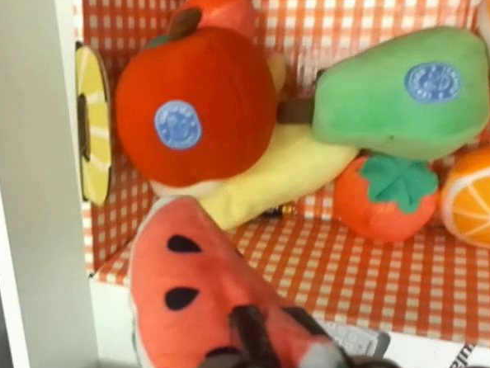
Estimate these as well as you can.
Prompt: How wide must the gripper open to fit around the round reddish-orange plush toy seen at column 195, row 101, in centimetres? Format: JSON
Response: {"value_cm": 7.7}

